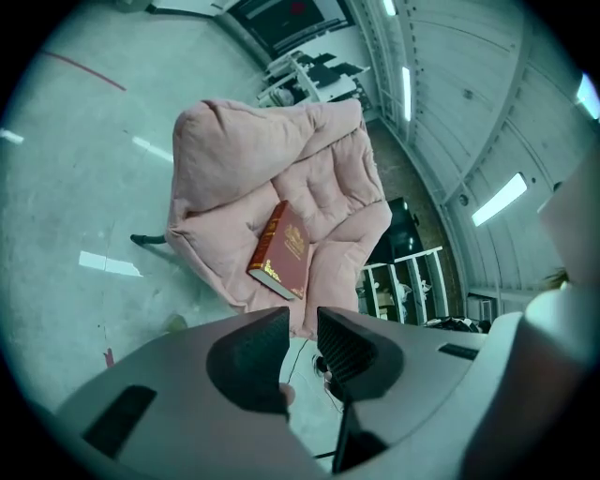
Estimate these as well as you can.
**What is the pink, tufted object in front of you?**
It is a padded chair.

**Tell me the distance between the camera and the surface at (178, 167). (Unit: centimetres) A rough figure will do.**
Looks like 13 cm.

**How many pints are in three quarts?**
Six pints.

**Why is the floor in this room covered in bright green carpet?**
It isn't; the floor is pale, smooth and bare.

**Which of these two is further from the camera: the book at (284, 252), the surface at (382, 173)?**
The surface at (382, 173), by depth.

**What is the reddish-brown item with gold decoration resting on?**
It is resting on the seat of a cushioned chair.

**Give an estimate of the distance between the book at (284, 252) and the surface at (178, 167). (Unit: centimetres) A rough figure will do.**
It's about 28 cm.

